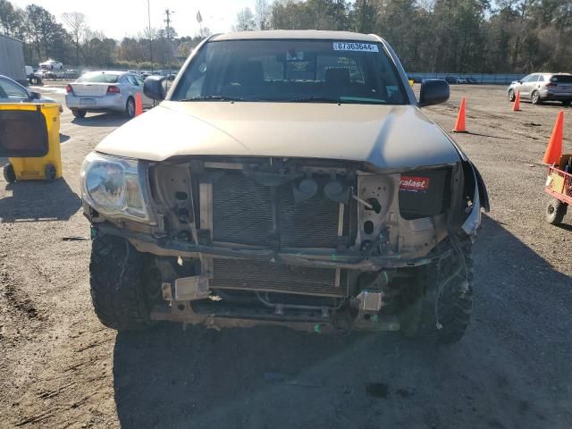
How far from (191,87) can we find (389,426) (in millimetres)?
2901

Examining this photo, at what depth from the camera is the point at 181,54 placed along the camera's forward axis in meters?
62.7

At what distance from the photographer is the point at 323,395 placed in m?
2.62

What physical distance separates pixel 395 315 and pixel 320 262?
714mm

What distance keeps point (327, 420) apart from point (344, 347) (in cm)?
70

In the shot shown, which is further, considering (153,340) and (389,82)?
(389,82)

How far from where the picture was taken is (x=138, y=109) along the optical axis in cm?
1366

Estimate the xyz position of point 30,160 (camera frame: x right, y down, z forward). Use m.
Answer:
(-3.89, -0.82, 7.15)

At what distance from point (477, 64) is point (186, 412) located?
257 feet

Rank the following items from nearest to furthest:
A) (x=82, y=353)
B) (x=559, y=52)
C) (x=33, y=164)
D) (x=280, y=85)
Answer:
(x=82, y=353)
(x=280, y=85)
(x=33, y=164)
(x=559, y=52)

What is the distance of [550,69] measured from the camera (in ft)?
213

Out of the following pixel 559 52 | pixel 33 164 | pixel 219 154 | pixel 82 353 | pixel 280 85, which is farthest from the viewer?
pixel 559 52

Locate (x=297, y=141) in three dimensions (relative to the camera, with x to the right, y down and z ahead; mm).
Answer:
(58, -375, 2416)

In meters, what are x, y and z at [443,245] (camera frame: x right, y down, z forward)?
(0.85, 0.17, 2.52)

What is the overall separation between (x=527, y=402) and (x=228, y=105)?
2648 millimetres

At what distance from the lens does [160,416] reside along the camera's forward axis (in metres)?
2.43

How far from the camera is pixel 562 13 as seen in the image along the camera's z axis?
63062mm

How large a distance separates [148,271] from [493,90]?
44468 millimetres

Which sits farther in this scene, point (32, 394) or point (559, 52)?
point (559, 52)

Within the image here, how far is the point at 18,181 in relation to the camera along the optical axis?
732 centimetres

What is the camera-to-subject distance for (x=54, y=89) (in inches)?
1291

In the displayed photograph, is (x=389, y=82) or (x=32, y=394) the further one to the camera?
(x=389, y=82)

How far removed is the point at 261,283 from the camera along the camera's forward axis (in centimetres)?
252
